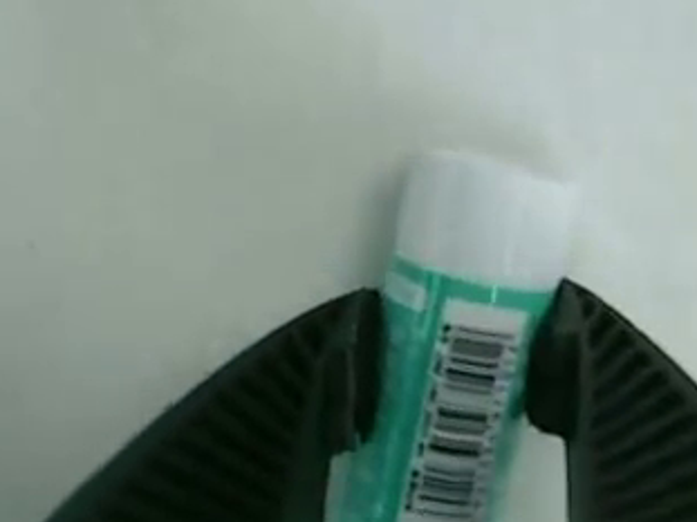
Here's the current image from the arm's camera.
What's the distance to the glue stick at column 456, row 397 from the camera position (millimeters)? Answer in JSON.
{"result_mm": 131}
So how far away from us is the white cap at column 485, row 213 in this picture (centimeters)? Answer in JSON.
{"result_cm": 13.0}
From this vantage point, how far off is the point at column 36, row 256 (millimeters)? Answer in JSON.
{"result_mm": 159}
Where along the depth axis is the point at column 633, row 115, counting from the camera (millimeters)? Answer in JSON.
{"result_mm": 135}
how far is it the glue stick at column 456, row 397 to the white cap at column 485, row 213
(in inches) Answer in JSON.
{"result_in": 0.9}
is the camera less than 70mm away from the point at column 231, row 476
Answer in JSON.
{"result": false}
